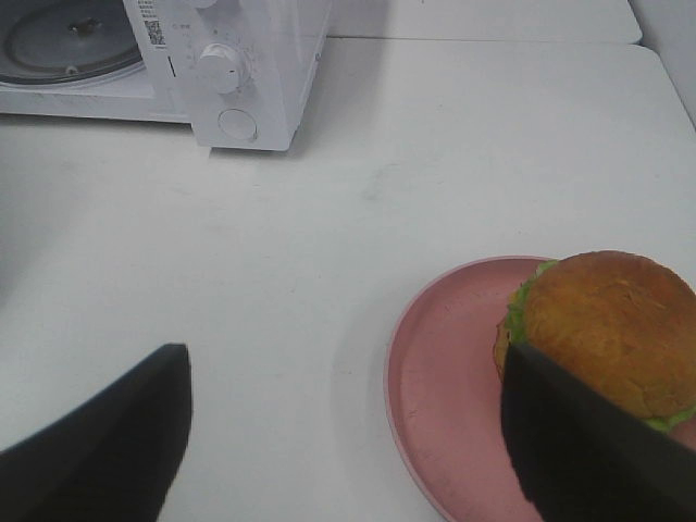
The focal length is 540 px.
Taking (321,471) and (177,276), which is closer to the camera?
(321,471)

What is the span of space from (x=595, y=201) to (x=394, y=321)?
0.23 metres

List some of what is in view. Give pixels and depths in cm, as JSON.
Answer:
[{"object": "round pink plate", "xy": [446, 370], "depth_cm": 38.3}, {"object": "burger", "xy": [608, 315], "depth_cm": 29.0}]

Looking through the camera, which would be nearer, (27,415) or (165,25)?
(27,415)

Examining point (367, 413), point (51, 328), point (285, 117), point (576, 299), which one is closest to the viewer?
point (576, 299)

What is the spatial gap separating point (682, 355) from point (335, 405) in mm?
211

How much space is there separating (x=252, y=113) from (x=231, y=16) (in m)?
0.09

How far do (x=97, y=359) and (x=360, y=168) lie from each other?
28.5 cm

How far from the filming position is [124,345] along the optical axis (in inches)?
16.22

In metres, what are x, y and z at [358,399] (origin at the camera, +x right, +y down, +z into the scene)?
(0.007, 0.111, 0.377)

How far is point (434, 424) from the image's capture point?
359 mm

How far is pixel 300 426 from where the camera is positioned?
0.37 m

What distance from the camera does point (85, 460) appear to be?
0.07 m

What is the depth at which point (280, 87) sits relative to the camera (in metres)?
0.47

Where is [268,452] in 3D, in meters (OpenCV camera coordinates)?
(-0.052, 0.139, 0.356)

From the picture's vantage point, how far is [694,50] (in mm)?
578

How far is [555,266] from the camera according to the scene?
1.105ft

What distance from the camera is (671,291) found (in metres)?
0.29
